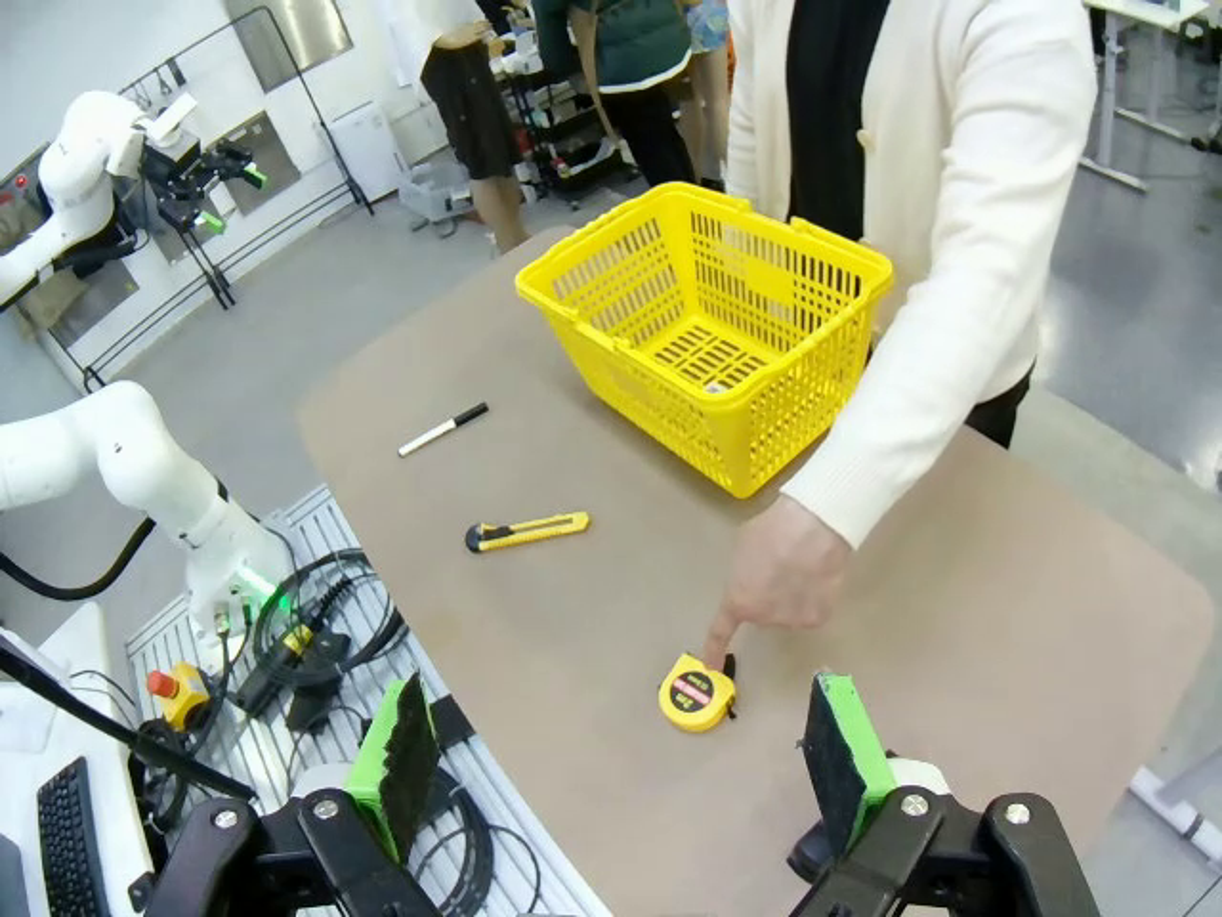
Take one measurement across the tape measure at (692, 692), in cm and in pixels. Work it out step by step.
Real size ~ 6.5 cm
Opposite edges: (659, 692), (734, 692)
Size in pixels = 734 - 659 = 75 px
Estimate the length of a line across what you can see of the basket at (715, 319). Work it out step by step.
Real size ~ 27.3 cm
Opposite edges: (627, 415), (770, 219)
Size in pixels = sqrt((770 - 627)**2 + (415 - 219)**2) = 243 px
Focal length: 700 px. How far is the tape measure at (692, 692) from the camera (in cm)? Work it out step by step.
Distance from the camera = focal length * real size / size in pixels = 700 * 6.5 / 75 = 60.7 cm
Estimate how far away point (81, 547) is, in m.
2.536
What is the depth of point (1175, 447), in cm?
153.3
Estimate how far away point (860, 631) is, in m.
0.591
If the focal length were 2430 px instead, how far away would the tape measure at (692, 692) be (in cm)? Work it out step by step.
Distance from the camera = focal length * real size / size in pixels = 2430 * 6.5 / 75 = 210.6 cm
